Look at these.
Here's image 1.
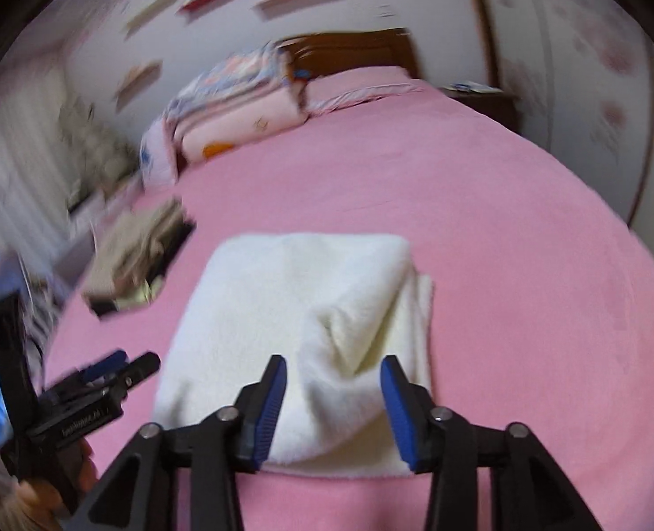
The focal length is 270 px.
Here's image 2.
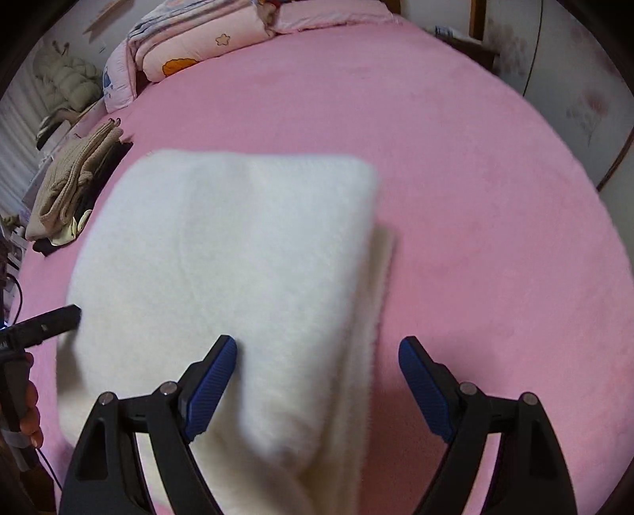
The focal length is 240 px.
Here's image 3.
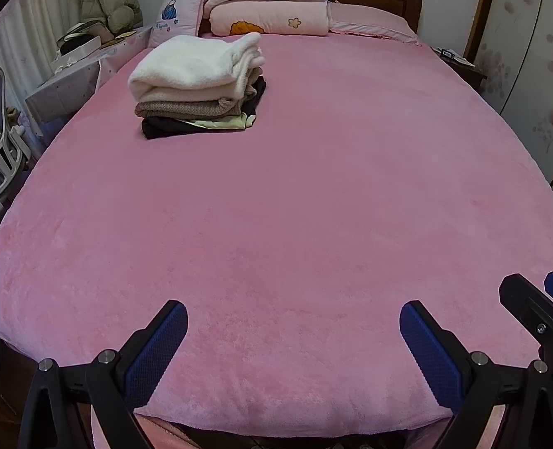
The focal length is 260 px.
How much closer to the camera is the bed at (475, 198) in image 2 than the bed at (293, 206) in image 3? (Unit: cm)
20.1 centimeters.
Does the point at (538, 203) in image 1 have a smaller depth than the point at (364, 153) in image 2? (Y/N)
N.
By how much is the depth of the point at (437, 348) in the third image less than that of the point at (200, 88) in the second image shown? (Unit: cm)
39.6 centimeters.
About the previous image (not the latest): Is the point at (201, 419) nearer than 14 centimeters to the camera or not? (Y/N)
Y.
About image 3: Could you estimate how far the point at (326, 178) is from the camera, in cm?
43.7 centimeters.
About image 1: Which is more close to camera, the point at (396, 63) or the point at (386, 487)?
The point at (386, 487).
